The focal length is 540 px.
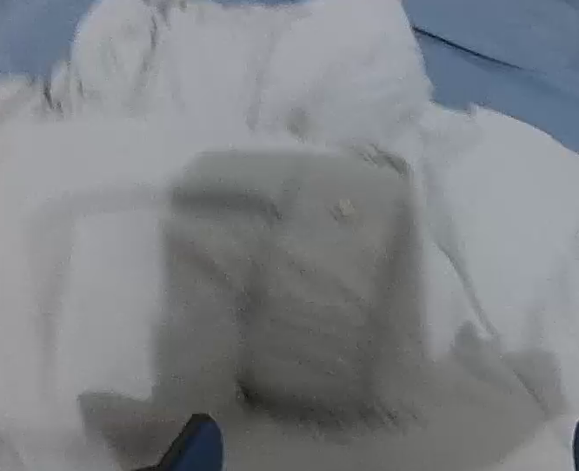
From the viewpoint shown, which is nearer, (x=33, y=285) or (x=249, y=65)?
(x=33, y=285)

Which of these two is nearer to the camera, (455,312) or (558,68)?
(455,312)

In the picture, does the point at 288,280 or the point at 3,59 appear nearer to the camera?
the point at 288,280

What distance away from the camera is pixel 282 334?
0.579 ft

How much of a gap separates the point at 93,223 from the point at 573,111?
0.293 m

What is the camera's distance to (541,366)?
0.187 m

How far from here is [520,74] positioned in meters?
0.331

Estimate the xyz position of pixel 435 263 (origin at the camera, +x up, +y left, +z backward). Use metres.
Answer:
(-0.011, -0.057, -0.205)

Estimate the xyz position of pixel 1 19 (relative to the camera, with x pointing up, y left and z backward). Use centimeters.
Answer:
(20.3, 28.2, -42.7)

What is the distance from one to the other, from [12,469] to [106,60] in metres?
0.197

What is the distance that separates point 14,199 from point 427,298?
16.3cm

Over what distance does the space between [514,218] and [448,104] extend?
115mm

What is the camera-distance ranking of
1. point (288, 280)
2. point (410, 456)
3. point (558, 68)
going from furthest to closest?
1. point (558, 68)
2. point (288, 280)
3. point (410, 456)

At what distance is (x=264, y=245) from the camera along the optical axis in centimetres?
18.4

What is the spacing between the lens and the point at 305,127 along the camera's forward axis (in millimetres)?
237

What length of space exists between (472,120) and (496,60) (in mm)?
127

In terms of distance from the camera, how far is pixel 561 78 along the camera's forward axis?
0.330 meters

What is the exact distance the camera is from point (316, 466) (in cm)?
15.7

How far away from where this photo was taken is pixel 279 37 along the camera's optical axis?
0.256 metres

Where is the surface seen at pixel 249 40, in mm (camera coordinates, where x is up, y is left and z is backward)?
(97, 23, -258)

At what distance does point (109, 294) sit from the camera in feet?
0.576

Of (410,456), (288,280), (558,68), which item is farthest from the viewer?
(558,68)

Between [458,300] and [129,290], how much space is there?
12.3 cm
